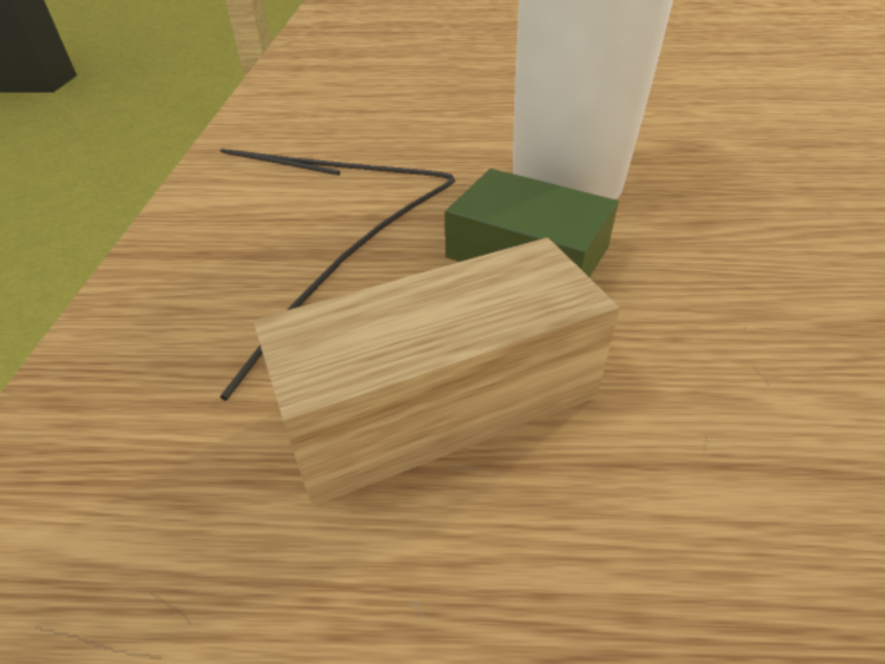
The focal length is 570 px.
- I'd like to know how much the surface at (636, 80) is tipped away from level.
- 88 deg
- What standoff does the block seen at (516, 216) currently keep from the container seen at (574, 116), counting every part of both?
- 20 mm
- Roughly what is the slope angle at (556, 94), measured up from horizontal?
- 88 deg
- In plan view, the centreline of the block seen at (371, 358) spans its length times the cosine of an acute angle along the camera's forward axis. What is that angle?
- 67 deg
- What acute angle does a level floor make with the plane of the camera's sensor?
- 47 deg
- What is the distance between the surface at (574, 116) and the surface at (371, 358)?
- 169 mm
